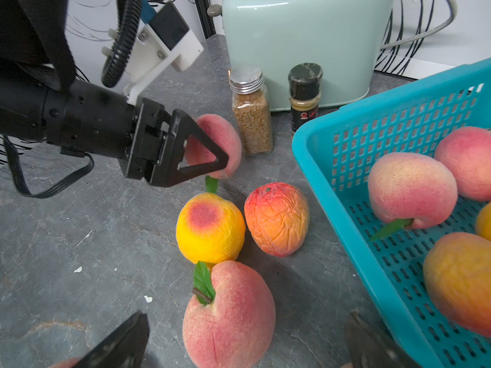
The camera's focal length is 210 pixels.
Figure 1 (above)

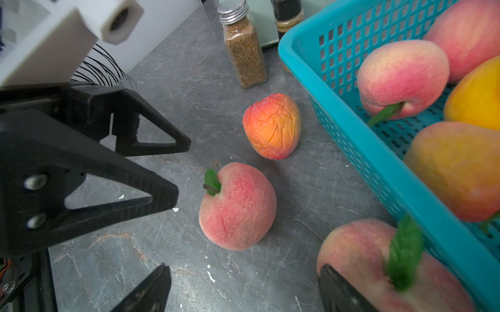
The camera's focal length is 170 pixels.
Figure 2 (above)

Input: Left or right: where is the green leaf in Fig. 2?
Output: right
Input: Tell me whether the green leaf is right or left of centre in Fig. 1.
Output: right
